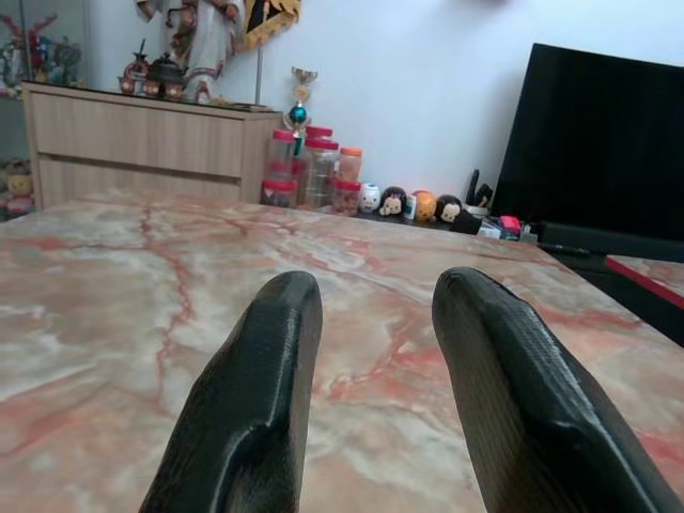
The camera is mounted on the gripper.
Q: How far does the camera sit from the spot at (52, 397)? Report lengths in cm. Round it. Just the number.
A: 30
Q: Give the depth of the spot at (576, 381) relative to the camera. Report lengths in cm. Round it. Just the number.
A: 6
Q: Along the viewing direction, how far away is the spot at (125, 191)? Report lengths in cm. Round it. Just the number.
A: 89
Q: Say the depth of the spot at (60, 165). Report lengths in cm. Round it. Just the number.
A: 121
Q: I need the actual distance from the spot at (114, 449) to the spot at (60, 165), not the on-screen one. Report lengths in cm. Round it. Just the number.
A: 120
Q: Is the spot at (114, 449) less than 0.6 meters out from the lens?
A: Yes
